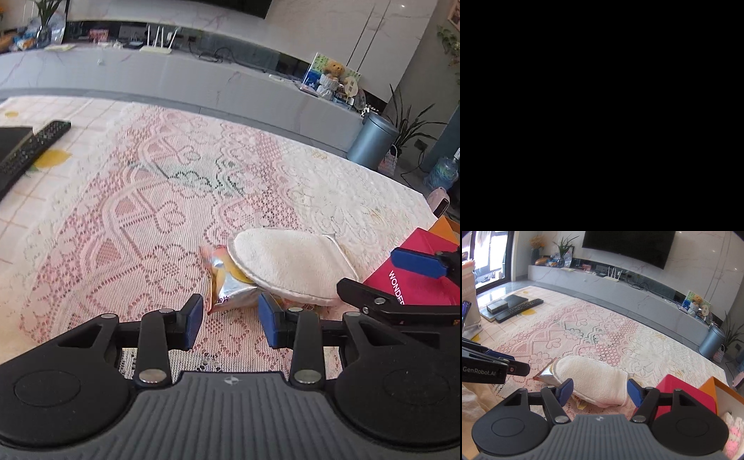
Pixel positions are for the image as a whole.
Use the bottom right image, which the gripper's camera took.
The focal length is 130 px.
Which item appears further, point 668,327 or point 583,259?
point 583,259

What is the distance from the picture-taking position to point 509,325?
0.350 metres

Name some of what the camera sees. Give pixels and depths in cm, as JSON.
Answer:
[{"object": "white mitt", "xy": [596, 378], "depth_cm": 23.5}]

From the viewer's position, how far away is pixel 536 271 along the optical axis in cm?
182.2

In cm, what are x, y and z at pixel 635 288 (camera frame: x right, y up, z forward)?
(41.3, 75.7, 147.6)

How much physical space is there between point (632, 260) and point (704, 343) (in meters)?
1.419

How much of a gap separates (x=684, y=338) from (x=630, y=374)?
1.578 meters

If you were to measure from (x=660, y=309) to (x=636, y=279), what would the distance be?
21.93 inches

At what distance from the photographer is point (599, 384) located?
22.9 cm

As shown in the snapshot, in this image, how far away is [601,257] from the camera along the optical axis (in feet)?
5.199

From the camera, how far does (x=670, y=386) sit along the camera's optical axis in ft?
0.526

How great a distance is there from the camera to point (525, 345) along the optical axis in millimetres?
304

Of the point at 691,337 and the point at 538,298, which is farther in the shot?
the point at 691,337

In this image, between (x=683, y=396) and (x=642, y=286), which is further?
(x=642, y=286)

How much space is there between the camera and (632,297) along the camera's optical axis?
59.97 inches

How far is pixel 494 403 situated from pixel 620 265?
1934 millimetres

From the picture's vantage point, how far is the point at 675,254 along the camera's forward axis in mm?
1149

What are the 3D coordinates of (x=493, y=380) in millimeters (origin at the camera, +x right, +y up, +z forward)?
(-97, -28, 87)
